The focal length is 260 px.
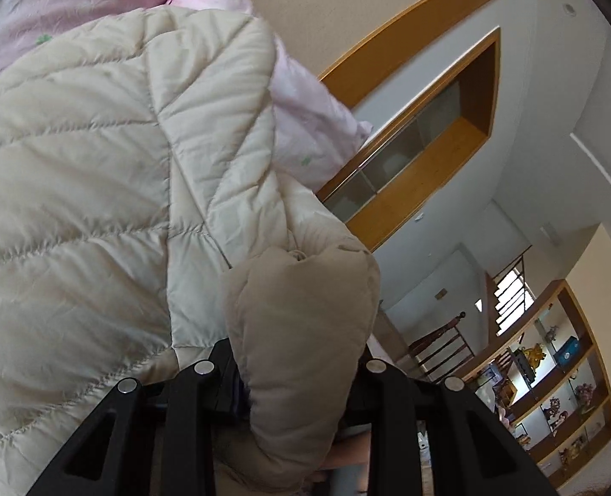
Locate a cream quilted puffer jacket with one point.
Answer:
(81,188)

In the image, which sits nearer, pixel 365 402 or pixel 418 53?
pixel 365 402

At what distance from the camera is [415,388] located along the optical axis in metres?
0.068

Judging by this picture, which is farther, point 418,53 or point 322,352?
point 418,53

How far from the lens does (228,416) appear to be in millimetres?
63

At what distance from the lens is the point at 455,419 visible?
51 mm

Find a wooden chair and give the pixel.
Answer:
(441, 349)

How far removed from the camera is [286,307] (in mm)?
67

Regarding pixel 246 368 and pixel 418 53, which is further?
pixel 418 53

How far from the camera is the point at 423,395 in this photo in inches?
2.58

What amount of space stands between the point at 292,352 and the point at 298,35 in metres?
0.577

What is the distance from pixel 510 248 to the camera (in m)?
2.372

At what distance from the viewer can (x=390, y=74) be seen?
0.550m

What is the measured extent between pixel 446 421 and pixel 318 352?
43 millimetres

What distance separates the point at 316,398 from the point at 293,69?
0.394 m

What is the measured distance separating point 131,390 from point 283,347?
5.0 centimetres

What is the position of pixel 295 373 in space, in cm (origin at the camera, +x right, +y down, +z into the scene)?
(-0.2, 3.3, 6.3)

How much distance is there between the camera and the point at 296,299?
0.222 ft

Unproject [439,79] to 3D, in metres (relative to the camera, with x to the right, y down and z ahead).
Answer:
(0.388, -0.480, 0.558)

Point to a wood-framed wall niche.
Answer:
[420,154]
